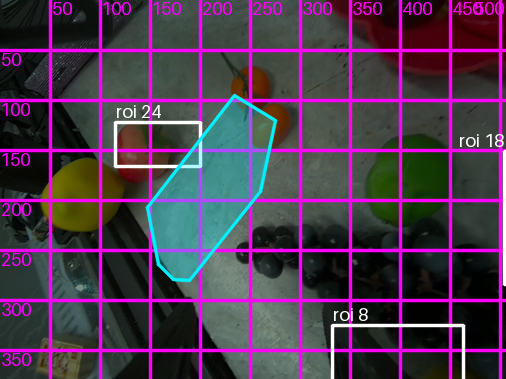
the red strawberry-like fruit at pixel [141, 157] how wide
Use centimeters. 5.9 centimetres
